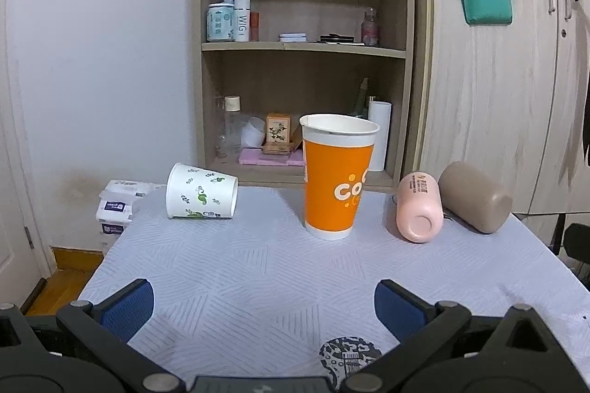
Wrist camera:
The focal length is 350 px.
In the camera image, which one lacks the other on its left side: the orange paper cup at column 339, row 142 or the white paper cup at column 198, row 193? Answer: the white paper cup
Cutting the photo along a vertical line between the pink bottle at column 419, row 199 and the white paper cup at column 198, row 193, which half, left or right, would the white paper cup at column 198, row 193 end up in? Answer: left
